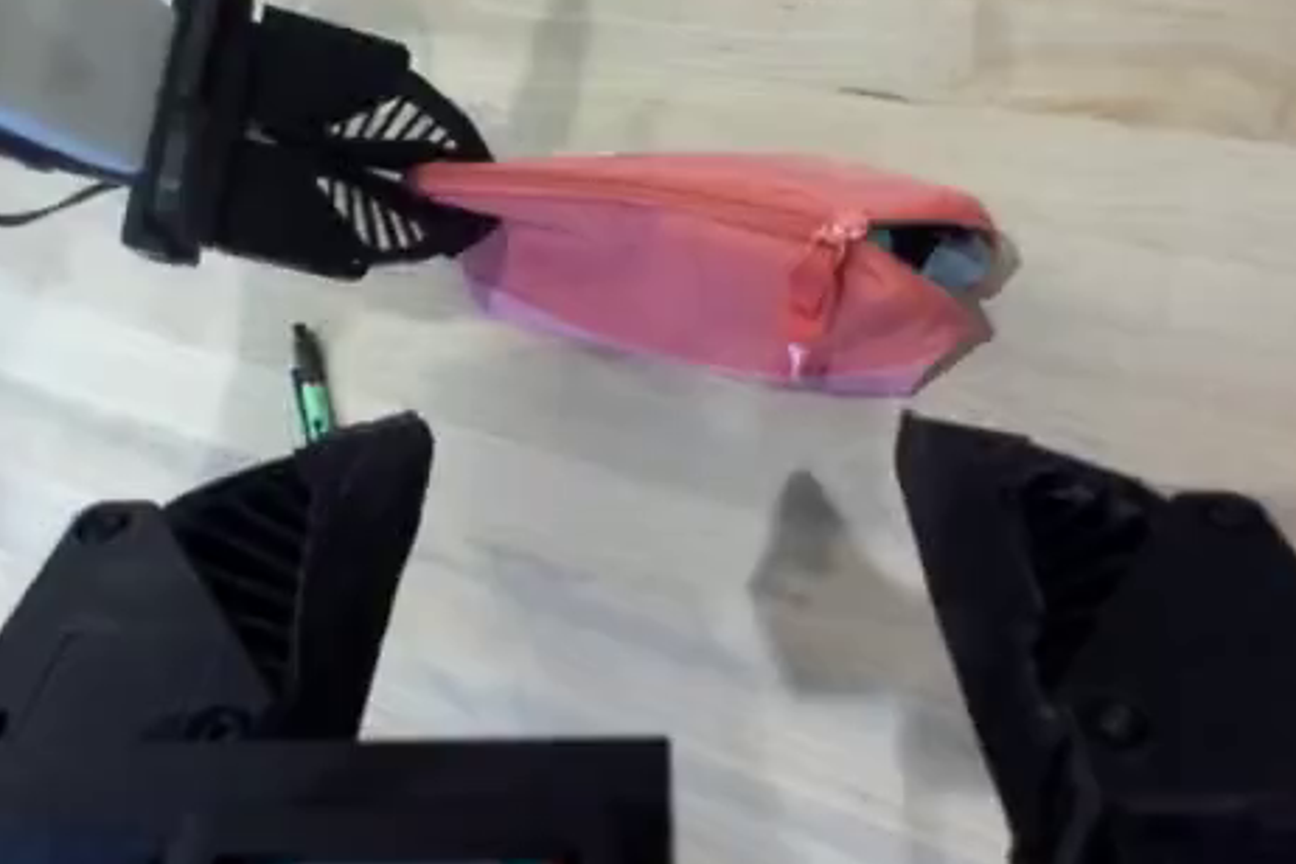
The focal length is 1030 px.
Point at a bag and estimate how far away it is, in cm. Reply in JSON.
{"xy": [699, 265], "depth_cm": 36.8}
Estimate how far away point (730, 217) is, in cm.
35.4
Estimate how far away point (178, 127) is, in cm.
33.6
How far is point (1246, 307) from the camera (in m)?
0.37
